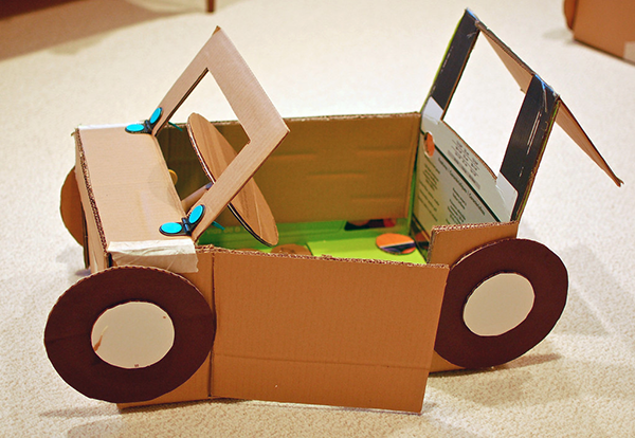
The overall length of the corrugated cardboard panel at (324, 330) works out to 1 foot.
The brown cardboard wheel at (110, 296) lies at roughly 4 feet from the camera.
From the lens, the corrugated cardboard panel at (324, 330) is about 4 feet away.
